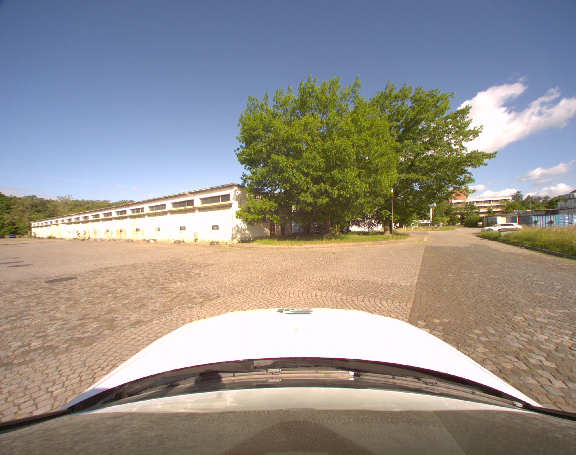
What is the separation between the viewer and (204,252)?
47.6 ft

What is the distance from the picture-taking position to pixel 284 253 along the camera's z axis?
508 inches

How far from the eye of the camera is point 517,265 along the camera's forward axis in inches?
304

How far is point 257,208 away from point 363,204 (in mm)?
8275

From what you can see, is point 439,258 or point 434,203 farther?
point 434,203

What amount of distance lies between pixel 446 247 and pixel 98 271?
18818mm

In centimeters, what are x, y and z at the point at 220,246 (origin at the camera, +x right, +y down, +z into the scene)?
(-616, 171, 1858)

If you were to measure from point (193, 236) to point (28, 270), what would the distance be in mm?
15815

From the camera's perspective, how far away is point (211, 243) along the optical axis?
2234cm

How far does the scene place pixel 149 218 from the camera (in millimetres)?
30179

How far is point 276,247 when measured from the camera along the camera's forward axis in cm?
1633

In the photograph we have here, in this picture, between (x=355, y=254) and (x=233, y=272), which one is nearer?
(x=233, y=272)

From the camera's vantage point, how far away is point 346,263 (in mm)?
8800

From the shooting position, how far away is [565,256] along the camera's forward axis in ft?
34.0

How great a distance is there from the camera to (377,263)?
28.8 feet

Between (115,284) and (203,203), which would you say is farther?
(203,203)

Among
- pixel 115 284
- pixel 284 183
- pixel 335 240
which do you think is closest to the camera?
pixel 115 284

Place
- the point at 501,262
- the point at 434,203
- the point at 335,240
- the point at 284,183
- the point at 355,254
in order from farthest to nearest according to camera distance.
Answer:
the point at 434,203, the point at 335,240, the point at 284,183, the point at 355,254, the point at 501,262

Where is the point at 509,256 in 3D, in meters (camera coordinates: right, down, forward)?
(10.10, 1.39, 10.04)

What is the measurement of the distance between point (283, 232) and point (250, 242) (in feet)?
25.1

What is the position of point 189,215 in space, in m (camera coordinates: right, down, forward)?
(-11.83, -1.27, 24.92)

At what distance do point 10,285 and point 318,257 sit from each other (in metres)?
10.5

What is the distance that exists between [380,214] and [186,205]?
82.4ft
